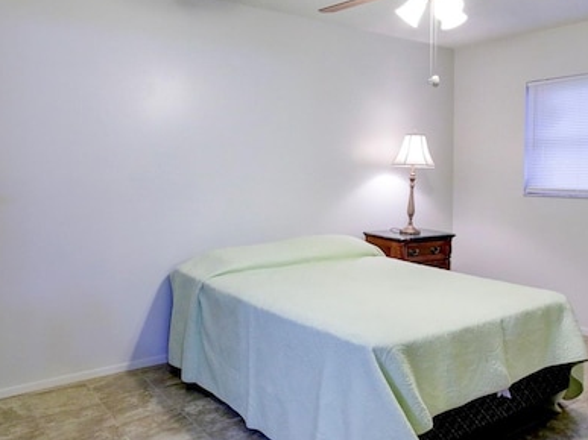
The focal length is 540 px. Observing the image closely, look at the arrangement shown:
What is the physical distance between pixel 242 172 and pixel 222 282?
1.00 metres

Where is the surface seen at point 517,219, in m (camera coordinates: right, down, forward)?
(1.79, -0.01, 4.15)

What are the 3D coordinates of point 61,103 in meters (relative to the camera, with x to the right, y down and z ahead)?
(-1.21, -0.61, 3.05)

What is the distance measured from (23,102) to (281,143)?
1511 millimetres

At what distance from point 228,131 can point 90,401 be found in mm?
1747

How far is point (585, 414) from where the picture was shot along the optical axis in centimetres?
245

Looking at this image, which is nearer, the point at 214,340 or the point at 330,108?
the point at 214,340

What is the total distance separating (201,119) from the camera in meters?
3.45

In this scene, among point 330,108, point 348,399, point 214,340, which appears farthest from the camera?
point 330,108

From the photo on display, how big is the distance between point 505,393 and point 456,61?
325cm

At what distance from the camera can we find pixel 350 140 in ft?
13.3

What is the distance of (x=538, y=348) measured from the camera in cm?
222

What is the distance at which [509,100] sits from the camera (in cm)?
416

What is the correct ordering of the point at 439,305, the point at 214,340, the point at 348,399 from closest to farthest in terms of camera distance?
1. the point at 348,399
2. the point at 439,305
3. the point at 214,340

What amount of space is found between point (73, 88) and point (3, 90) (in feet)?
1.04

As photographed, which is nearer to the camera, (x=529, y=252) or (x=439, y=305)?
(x=439, y=305)

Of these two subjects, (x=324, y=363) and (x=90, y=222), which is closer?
(x=324, y=363)

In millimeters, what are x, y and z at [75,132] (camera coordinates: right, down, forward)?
(-1158, -467, 3096)

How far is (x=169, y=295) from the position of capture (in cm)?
343

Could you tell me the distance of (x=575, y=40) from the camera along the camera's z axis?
3.68m

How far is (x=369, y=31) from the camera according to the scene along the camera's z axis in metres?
4.08

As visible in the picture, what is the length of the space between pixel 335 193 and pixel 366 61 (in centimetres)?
105

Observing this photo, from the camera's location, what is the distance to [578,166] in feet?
12.2
